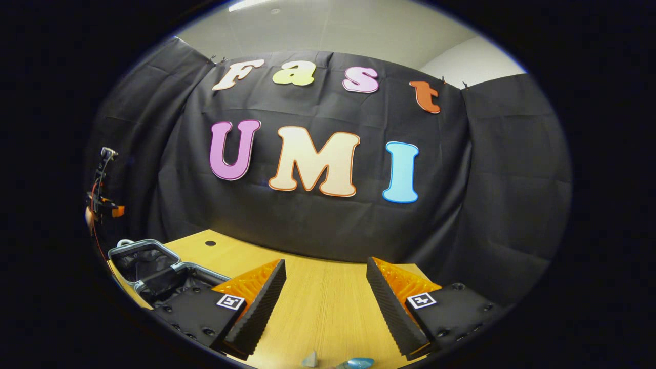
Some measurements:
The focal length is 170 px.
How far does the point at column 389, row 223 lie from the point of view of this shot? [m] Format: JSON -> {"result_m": 0.712}
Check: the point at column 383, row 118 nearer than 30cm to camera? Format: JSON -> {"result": false}
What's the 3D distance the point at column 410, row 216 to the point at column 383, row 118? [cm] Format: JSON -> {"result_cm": 56.8}
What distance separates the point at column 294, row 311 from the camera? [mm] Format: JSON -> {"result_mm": 350}
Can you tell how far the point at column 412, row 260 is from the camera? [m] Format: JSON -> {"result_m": 0.759}
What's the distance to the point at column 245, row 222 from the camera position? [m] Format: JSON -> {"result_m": 0.693}
